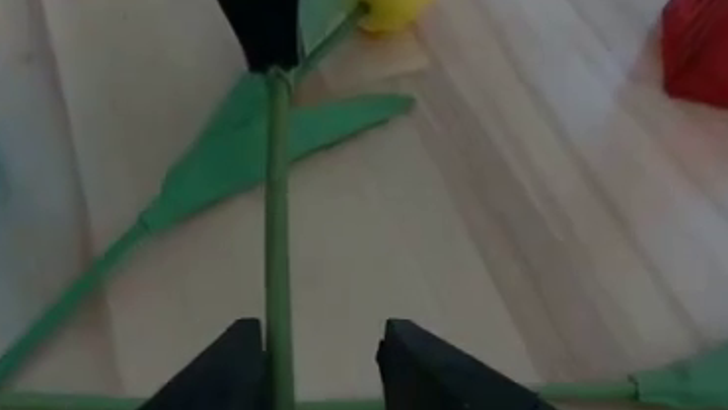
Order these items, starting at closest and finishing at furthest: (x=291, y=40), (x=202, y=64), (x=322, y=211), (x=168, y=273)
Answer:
(x=291, y=40) → (x=168, y=273) → (x=322, y=211) → (x=202, y=64)

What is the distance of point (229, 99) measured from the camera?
0.226 metres

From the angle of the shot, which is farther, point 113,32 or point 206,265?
point 113,32

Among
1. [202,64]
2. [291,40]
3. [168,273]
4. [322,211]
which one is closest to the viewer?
[291,40]

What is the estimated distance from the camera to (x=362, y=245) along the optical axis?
0.665 feet

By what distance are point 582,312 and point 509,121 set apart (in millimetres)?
75

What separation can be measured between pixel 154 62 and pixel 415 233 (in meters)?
0.115

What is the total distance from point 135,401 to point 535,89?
0.586 ft

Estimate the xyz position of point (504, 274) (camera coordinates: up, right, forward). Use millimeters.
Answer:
(-22, 42, 204)

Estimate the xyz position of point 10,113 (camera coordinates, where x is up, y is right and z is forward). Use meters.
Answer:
(0.033, -0.123, 0.211)

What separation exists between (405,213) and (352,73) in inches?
2.48

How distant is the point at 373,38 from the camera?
0.255m

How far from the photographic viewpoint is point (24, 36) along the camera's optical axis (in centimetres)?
23.2

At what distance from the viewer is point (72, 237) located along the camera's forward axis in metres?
0.188

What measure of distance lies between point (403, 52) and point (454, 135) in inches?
1.68

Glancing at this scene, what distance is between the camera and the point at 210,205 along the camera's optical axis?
0.202 m

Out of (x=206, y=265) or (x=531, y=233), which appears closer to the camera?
(x=206, y=265)

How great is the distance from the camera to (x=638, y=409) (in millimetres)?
186

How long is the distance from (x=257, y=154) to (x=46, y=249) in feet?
0.243

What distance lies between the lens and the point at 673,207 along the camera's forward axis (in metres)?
0.229

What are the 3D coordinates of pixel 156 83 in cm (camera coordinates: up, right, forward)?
(4.4, -7.5, 22.8)

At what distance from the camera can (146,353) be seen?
172 mm

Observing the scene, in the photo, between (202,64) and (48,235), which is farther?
(202,64)
